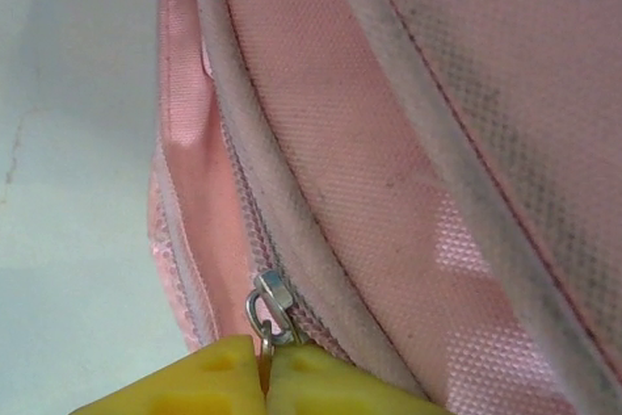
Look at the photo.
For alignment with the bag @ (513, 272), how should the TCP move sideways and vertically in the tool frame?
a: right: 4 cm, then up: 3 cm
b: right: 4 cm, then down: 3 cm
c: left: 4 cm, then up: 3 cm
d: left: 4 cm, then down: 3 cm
a
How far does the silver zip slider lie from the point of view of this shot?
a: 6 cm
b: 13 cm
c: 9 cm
c
